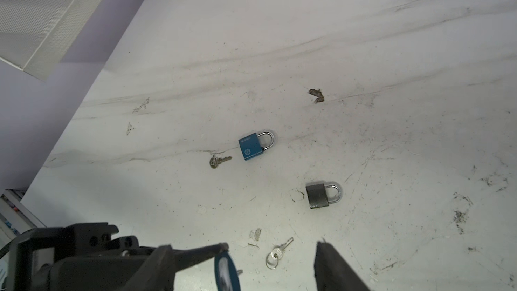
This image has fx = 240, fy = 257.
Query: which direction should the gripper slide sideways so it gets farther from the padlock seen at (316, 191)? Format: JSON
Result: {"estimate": "left"}
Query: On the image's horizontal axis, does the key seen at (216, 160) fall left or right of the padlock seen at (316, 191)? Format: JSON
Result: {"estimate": "left"}
